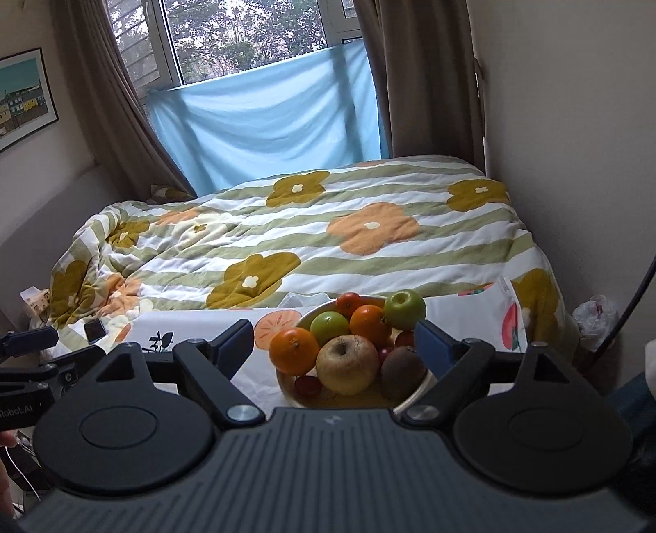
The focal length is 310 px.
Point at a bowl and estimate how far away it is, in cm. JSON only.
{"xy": [370, 398], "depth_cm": 32.6}
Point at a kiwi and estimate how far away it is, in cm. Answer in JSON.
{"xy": [404, 369], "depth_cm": 31.7}
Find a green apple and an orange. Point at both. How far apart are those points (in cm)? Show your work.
Green apple: at (404, 308), depth ≈ 35.7 cm
Orange: at (292, 348), depth ≈ 34.1 cm
Difference across the image ≈ 14.0 cm
Depth difference = 35.7 - 34.1 = 1.6 cm
Straight-line distance = √(difference across the image² + depth difference²) = √(14.0² + 1.6²) = 14.1 cm
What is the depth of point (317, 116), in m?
1.53
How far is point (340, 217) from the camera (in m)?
1.05
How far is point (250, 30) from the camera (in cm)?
126.0
